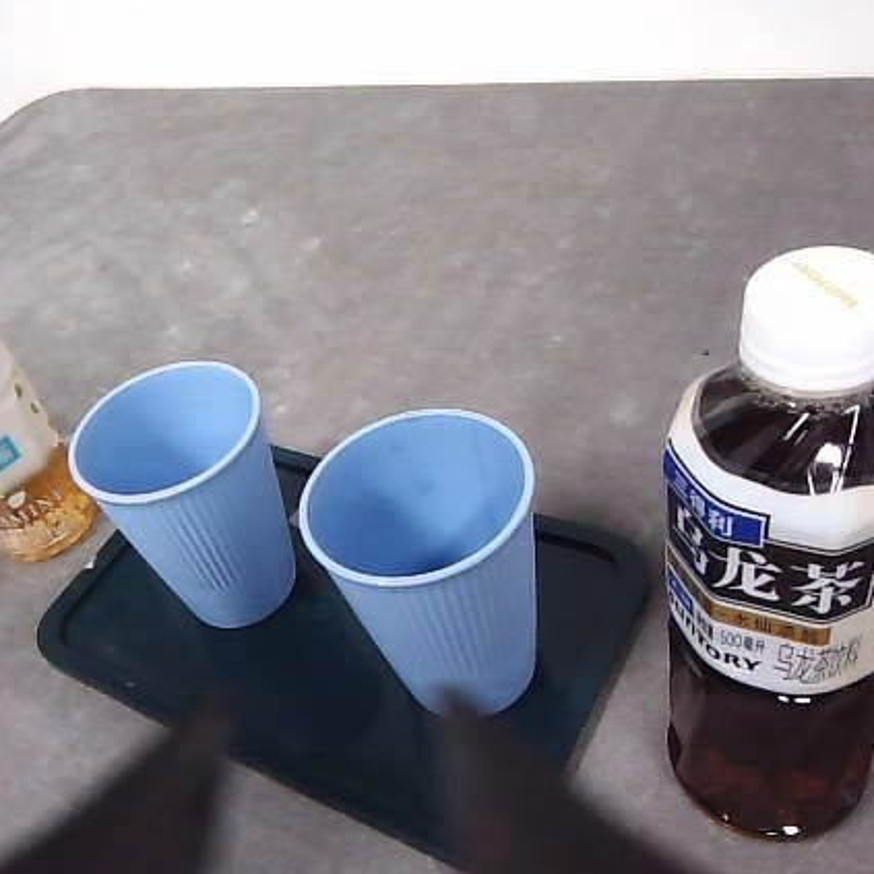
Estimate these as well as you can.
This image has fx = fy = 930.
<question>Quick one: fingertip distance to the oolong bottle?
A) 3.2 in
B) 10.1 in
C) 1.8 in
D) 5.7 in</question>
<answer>D</answer>
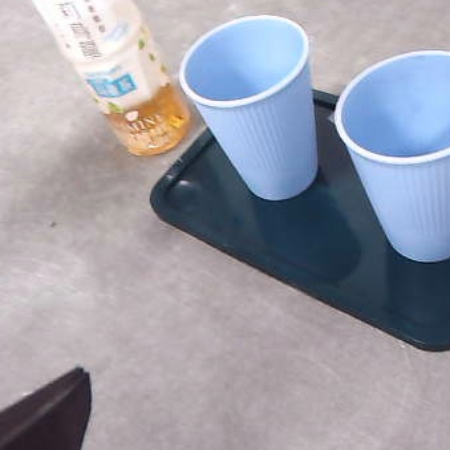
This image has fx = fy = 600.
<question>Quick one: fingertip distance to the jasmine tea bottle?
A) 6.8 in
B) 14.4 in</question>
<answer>B</answer>
